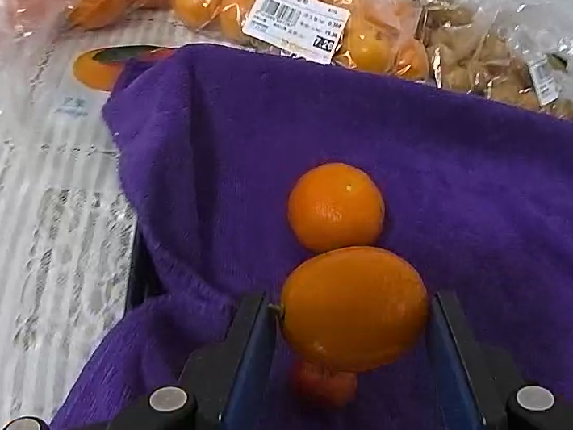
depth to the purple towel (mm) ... 264
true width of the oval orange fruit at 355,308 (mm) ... 34
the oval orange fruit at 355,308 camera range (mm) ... 108
